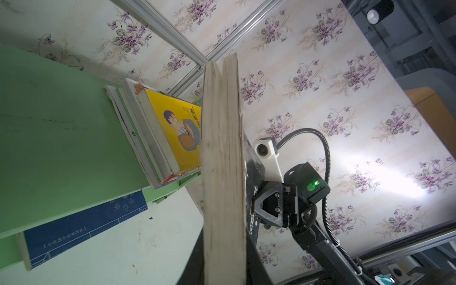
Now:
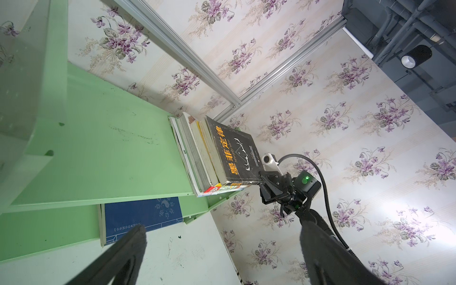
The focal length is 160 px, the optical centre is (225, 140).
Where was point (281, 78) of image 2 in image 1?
[253, 32]
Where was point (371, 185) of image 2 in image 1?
[335, 143]
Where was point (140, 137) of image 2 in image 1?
[48, 121]
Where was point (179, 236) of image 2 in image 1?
[151, 218]
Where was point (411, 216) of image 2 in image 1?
[364, 168]
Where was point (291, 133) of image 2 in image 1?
[264, 97]
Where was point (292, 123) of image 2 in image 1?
[265, 85]
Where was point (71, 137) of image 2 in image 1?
out of view
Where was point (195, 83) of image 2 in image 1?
[146, 36]
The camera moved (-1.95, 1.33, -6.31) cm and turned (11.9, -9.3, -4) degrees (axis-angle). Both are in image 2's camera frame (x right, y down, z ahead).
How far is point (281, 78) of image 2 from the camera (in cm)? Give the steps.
In image 1: (253, 32)
Lens distortion: small, but non-square pixels can throw off triangulation
Depth ≈ 79.7 cm
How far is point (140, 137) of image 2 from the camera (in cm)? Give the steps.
In image 1: (48, 121)
Lens distortion: small
Corrected for the turn = (48, 121) rotated by (-11.9, 9.3, 4) degrees = (99, 145)
Shift in x = 99 - 140 = -41 px
Pixels from centre = 99 - 225 = -126 px
Depth = (focal length * move right - pixels from centre * move ahead) / shift = (160 * (-1.95) - (-126) * (-6.31)) / (-41) = (-312 - 795.06) / (-41) = -1107.06 / (-41) = 27.0 cm
